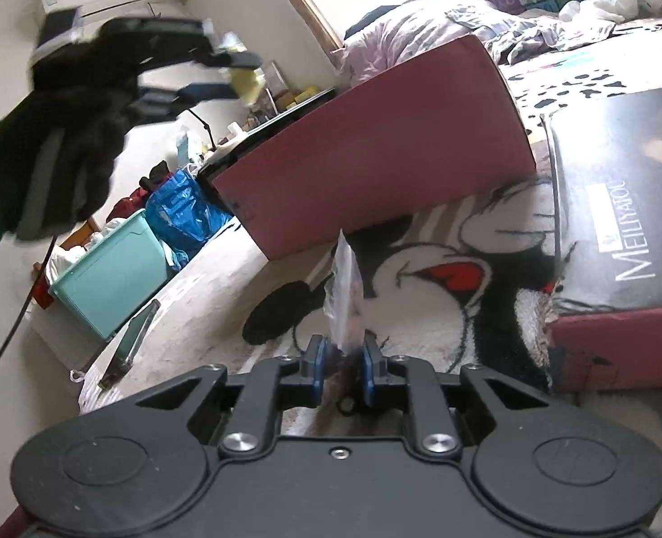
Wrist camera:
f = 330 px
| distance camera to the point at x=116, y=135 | 6.3 in. |
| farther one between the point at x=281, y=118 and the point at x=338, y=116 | The point at x=281, y=118. |
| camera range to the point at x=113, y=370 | 13.8 in. |
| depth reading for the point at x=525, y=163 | 7.5 in. |
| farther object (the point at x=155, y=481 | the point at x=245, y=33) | The point at x=245, y=33. |
